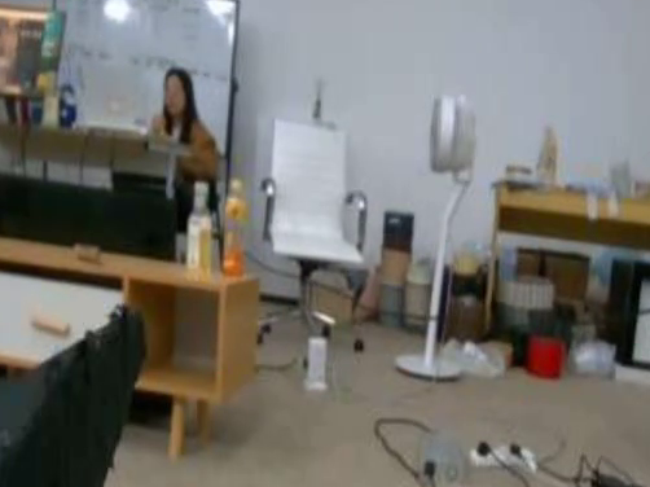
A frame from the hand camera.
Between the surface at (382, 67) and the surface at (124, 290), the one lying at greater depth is the surface at (382, 67).
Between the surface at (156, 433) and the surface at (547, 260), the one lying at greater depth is the surface at (547, 260).
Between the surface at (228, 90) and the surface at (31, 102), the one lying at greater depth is the surface at (228, 90).
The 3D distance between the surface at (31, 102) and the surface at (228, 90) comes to 1.7 meters.
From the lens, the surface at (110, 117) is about 3.1 meters away.
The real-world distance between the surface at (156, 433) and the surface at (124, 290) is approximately 0.4 meters.
